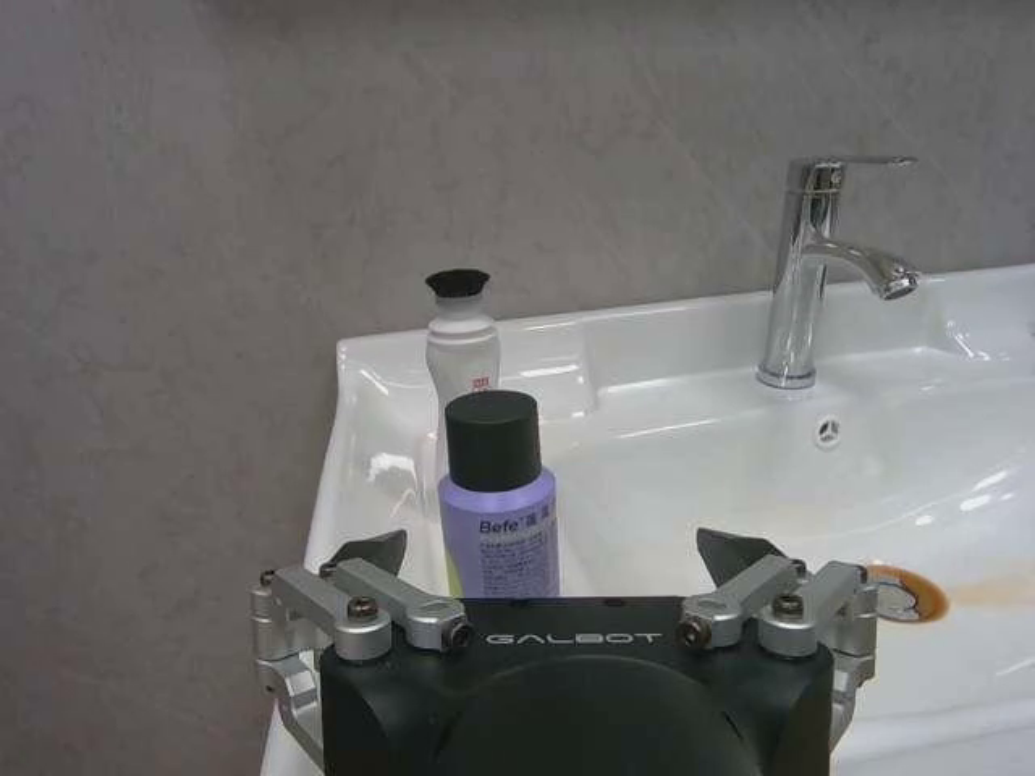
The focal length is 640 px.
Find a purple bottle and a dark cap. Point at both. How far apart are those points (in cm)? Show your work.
Purple bottle: at (497, 493), depth ≈ 22.4 cm
Dark cap: at (490, 424), depth ≈ 21.9 cm
Gap in the image plane ≈ 2.5 cm
Depth gap = 22.4 - 21.9 = 0.5 cm
Straight-line distance = sqrt(gap in the image plane^2 + depth gap^2) = sqrt(2.5^2 + 0.5^2) = 2.5 cm
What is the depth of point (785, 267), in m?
0.536
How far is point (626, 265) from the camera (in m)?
0.586
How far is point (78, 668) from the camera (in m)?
0.604
